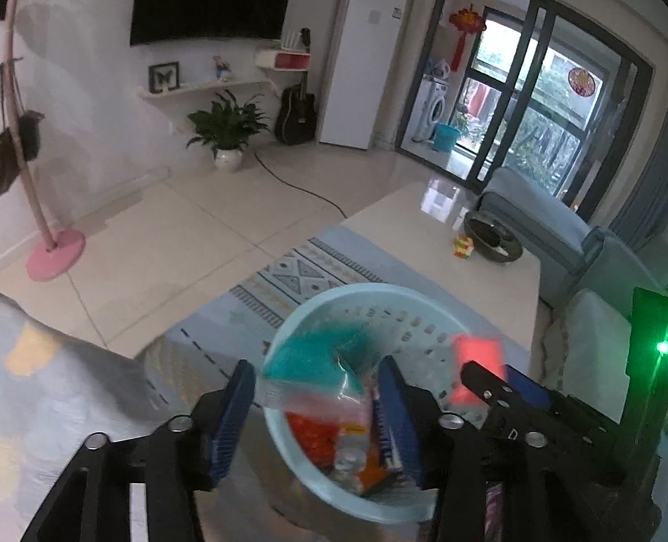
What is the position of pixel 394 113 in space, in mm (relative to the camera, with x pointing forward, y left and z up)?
(2555, -592, 1514)

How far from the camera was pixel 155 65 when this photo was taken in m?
1.118

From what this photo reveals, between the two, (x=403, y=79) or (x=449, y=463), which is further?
(x=403, y=79)

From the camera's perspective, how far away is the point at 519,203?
1.388 m

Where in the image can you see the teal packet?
[313,359]

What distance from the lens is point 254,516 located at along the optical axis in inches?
4.57

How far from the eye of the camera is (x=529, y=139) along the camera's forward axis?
2.890 m

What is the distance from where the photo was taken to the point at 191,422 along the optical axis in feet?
0.230

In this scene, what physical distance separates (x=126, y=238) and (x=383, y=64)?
219.2 cm

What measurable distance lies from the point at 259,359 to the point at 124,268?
97.6 cm

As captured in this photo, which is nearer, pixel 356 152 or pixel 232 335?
pixel 232 335

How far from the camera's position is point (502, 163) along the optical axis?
235.3cm

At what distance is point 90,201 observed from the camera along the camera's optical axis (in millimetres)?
1248

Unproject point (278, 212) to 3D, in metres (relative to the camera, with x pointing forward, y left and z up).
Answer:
(1.574, 0.296, 0.316)

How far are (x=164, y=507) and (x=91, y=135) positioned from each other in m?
1.752

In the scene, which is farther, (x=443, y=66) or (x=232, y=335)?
(x=443, y=66)

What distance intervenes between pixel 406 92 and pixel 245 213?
200.9 cm

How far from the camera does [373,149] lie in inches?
106.21
